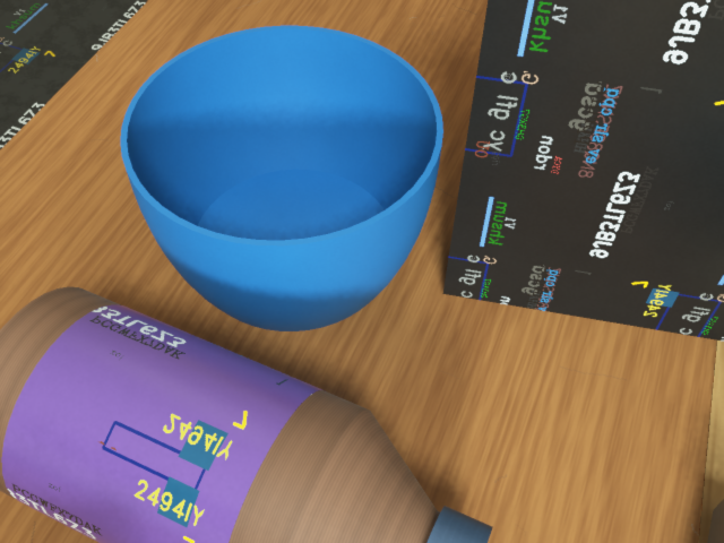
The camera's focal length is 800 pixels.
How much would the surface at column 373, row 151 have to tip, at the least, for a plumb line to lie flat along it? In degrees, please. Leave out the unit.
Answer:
16
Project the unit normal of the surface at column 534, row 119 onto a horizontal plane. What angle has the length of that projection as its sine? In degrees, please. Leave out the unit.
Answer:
90
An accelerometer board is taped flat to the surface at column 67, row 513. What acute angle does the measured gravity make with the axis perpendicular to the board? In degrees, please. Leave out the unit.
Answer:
77
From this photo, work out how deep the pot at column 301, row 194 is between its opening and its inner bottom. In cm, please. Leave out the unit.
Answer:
5.9
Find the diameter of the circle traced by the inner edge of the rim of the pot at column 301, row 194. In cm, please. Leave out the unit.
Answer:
9.7
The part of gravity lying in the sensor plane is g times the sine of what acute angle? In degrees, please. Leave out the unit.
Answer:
38
